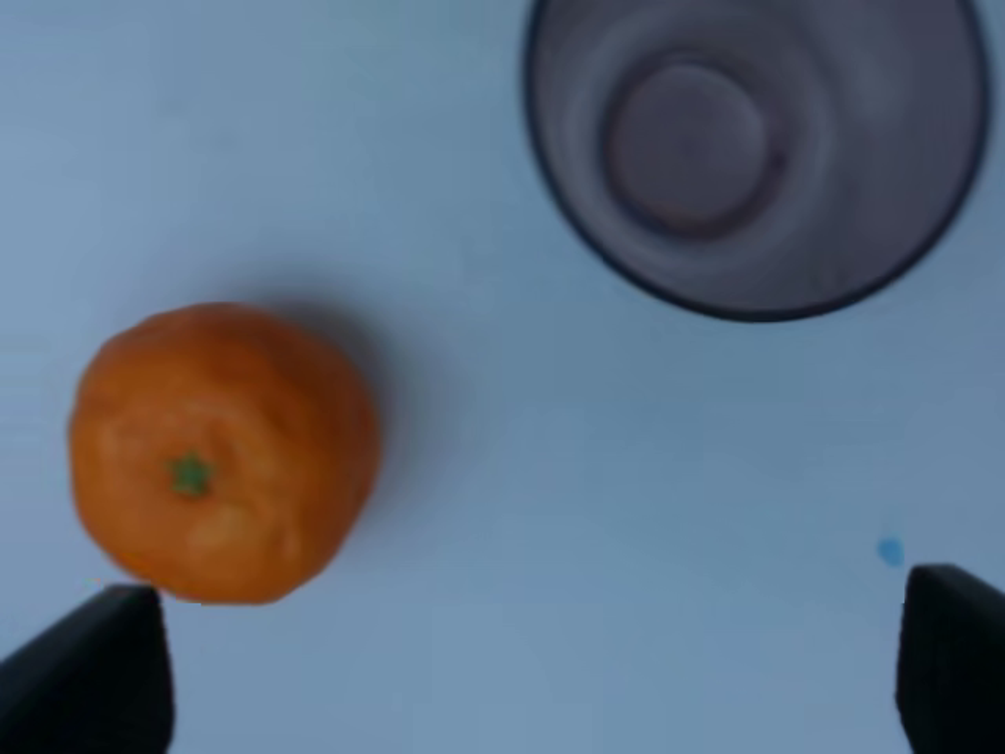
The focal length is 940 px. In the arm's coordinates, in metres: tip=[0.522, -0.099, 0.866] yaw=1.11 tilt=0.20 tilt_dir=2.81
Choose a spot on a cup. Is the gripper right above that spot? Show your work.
Cup: at (762, 150)
Where the gripper would land: (529, 400)
Offset right in the picture ≈ 0.058 m
Offset up in the picture ≈ 0.065 m
Picture right, in the arm's axes = (cos(yaw), sin(yaw)) = (cos(1.11), sin(1.11)) = (0.445, 0.896)
Picture up, in the arm's axes = (-sin(yaw), cos(yaw)) = (-0.896, 0.445)
Move = offset right × picture right + offset up × picture up = 0.058 × (0.445, 0.896) + 0.065 × (-0.896, 0.445) = (-0.032, 0.081) m
Goal = tip + move = (0.522, -0.099) + (-0.032, 0.081) = (0.490, -0.018) m
Distance to move = √((-0.032)² + 0.081²) = 0.087 m
Lined up (within 0.02 m)? 0.087 ≥ 0.02, so no
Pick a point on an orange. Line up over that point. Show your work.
Orange: at (222, 453)
Where the gripper would land: (529, 400)
Offset right in the picture ≈ -0.068 m
Offset up in the picture ≈ -0.002 m
Picture right, in the arm's axes = (cos(yaw), sin(yaw)) = (cos(1.11), sin(1.11)) = (0.445, 0.896)
Picture up, in the arm's axes = (-sin(yaw), cos(yaw)) = (-0.896, 0.445)
Move = offset right × picture right + offset up × picture up = -0.068 × (0.445, 0.896) + (-0.002) × (-0.896, 0.445) = (-0.028, -0.062) m
Goal = tip + move = (0.522, -0.099) + (-0.028, -0.062) = (0.494, -0.161) m
Distance to move = √((-0.028)² + (-0.062)²) = 0.068 m
Lined up to begin with (within 0.02 m)? 0.068 ≥ 0.02, so no
